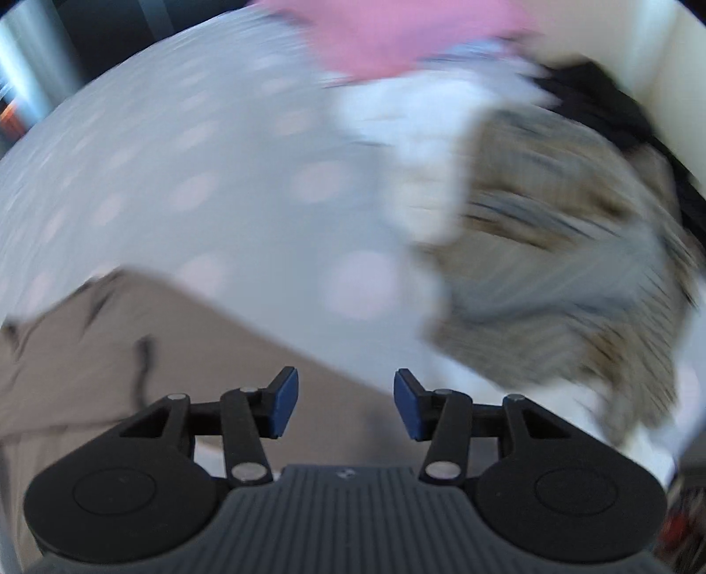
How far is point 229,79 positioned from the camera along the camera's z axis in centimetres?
56.9

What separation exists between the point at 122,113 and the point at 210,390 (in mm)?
775

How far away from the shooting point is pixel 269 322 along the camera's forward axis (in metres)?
0.31

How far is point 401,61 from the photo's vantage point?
477mm

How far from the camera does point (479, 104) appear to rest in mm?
322

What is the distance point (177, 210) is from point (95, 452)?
16.43 inches

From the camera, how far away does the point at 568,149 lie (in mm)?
250

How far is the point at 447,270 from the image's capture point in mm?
228

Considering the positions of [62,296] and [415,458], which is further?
[62,296]

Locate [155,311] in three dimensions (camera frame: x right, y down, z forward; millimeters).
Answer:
(-208, 13, 321)

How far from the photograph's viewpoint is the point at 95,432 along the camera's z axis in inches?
10.59

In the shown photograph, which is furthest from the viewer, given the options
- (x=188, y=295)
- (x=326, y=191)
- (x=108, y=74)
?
(x=108, y=74)

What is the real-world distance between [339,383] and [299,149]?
317 millimetres

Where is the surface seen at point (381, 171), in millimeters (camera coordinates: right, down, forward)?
(45, -157, 387)

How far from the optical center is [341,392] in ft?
0.91

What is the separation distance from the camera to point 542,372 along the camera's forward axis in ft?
0.69

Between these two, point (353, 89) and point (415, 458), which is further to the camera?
point (353, 89)

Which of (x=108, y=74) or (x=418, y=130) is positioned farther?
(x=108, y=74)

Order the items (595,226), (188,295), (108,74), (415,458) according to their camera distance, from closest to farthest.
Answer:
(595,226), (415,458), (188,295), (108,74)

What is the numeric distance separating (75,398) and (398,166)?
46.8cm

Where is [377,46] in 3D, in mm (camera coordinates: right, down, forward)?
(59, -458, 471)

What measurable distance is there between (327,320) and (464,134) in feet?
0.83

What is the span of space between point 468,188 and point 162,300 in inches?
12.91
